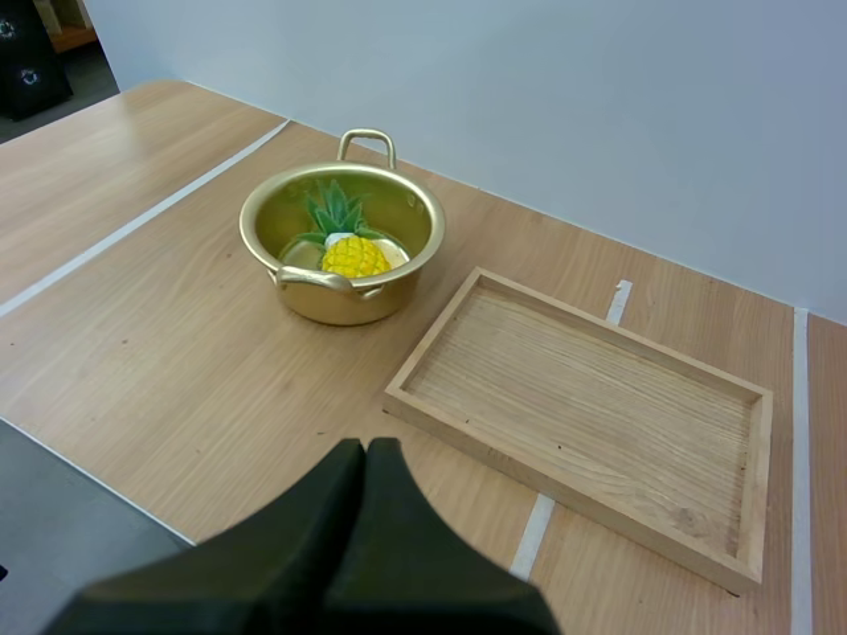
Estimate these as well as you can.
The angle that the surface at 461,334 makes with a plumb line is 89 deg.
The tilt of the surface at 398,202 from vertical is 12 deg.
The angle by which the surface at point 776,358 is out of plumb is 90 deg.
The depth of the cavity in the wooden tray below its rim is 0.016 m.
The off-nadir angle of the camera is 42 deg.
